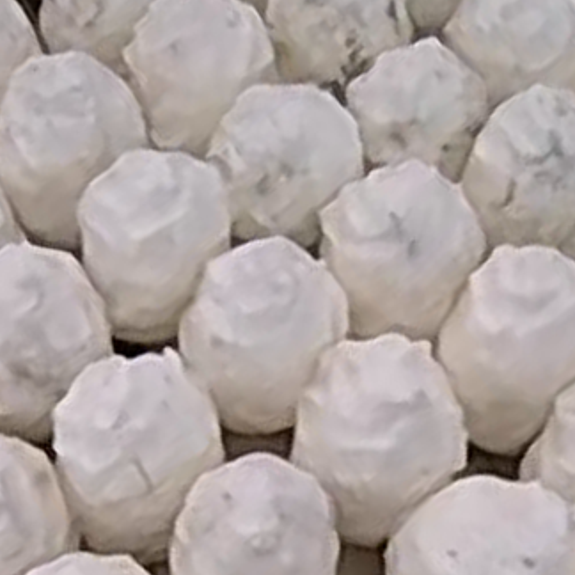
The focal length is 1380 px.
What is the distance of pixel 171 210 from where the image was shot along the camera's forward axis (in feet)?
2.322

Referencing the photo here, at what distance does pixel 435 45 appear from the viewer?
0.788 m

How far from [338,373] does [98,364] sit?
0.396 feet

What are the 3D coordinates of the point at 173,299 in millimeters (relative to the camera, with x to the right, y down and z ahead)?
(-61, 6, 731)

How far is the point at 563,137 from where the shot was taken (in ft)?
2.399

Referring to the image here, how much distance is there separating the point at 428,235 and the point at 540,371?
9.0cm

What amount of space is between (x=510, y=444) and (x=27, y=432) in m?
0.257

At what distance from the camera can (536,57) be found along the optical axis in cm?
77.7

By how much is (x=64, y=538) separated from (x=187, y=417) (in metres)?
0.088

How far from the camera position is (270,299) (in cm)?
69.2

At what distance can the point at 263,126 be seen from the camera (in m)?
0.736

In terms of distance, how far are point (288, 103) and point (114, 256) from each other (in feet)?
0.404

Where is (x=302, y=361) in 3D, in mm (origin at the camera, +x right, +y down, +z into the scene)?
(8, 38, 708)

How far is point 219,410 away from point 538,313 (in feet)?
0.571

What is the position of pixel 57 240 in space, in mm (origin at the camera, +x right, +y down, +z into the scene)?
(-130, -26, 778)

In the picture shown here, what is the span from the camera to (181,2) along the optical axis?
0.779 metres

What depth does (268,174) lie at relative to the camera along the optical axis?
0.734m

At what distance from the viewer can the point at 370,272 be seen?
2.360 ft
